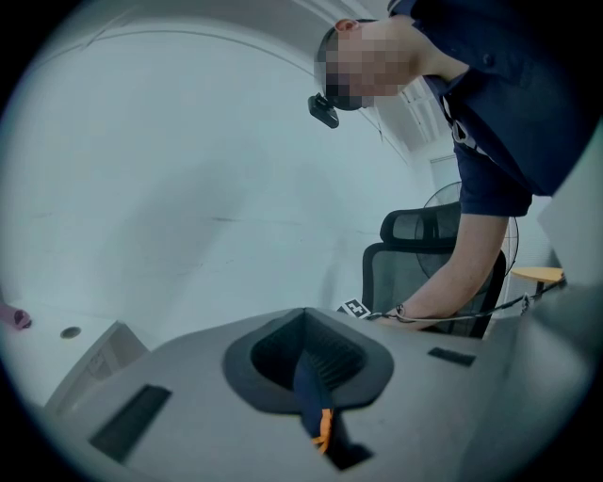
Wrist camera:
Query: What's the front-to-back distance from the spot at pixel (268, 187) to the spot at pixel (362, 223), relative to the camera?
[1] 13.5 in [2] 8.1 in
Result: 1
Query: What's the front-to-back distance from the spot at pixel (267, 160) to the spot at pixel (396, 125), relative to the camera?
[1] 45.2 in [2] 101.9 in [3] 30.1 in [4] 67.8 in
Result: 1
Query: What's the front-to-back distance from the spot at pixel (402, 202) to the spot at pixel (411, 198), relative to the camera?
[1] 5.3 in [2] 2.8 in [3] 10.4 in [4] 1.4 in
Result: 3
